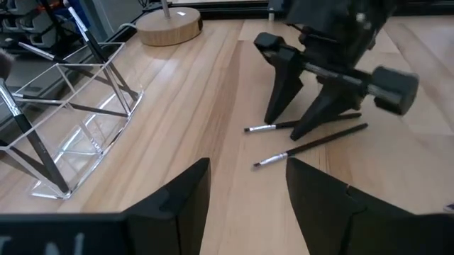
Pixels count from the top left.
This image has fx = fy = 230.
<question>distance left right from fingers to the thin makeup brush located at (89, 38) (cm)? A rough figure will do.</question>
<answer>left: 19 centimeters</answer>
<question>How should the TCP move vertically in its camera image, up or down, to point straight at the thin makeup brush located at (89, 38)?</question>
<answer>up</answer>
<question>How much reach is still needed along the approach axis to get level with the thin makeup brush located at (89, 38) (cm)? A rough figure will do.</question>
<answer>~21 centimeters</answer>
